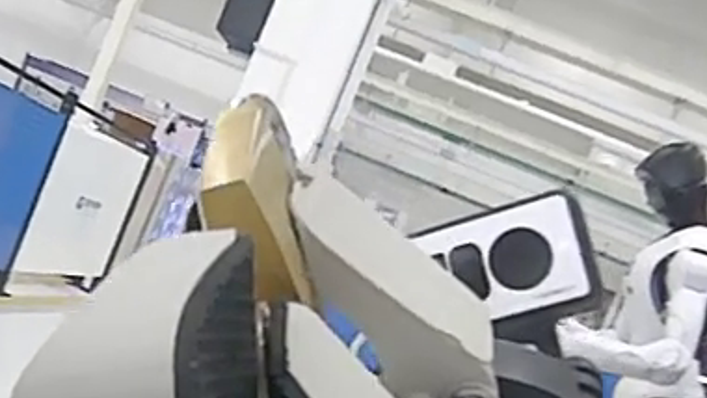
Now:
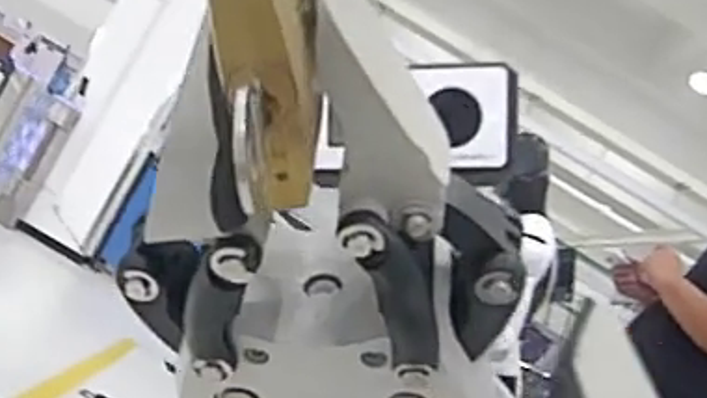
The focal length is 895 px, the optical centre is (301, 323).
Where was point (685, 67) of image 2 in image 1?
out of view
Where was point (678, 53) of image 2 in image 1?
out of view
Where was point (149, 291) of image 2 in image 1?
moved
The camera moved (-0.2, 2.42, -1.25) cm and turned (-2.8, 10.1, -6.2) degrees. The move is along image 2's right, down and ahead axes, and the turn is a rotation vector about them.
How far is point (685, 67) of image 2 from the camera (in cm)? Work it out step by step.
In image 1: out of view, so can't triangulate
Estimated depth ~ 746.8 cm
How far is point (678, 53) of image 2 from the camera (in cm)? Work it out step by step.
In image 1: out of view, so can't triangulate
Estimated depth ~ 745.5 cm
